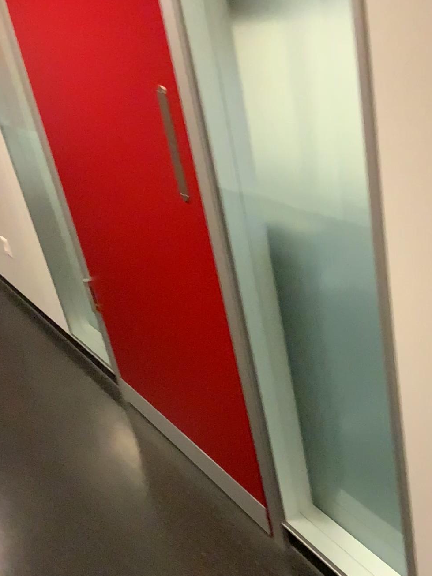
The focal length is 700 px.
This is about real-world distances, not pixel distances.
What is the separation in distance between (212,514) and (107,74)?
1.17 meters

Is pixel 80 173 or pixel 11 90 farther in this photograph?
pixel 11 90

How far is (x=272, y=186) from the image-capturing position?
1.37 metres

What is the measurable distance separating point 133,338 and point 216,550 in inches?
27.9

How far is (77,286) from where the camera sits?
269cm

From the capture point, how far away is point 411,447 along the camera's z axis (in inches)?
43.3

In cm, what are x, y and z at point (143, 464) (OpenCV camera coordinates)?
(-23, 56, 220)

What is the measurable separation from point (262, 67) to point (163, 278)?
0.65 metres

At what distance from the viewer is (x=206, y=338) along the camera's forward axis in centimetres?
167

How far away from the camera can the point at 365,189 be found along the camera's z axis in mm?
976

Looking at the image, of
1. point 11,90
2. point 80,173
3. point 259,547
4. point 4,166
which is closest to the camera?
point 259,547

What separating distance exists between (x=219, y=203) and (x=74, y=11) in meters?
0.59

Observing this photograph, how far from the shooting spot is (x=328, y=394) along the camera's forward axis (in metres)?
1.47

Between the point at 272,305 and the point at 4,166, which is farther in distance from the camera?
the point at 4,166

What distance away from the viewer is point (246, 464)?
1.78 metres

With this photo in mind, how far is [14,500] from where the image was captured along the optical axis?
84.4 inches

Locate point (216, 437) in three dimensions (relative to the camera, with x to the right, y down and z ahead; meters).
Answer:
(0.00, 0.40, 1.86)

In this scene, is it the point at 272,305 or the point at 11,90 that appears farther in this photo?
the point at 11,90

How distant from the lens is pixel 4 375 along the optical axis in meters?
2.93

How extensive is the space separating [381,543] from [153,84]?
3.52ft

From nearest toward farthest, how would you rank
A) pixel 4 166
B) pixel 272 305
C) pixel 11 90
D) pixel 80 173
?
pixel 272 305 < pixel 80 173 < pixel 11 90 < pixel 4 166

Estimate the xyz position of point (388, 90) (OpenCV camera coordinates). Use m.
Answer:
(0.21, -0.24, 0.86)

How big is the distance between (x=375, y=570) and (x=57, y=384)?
5.36 feet
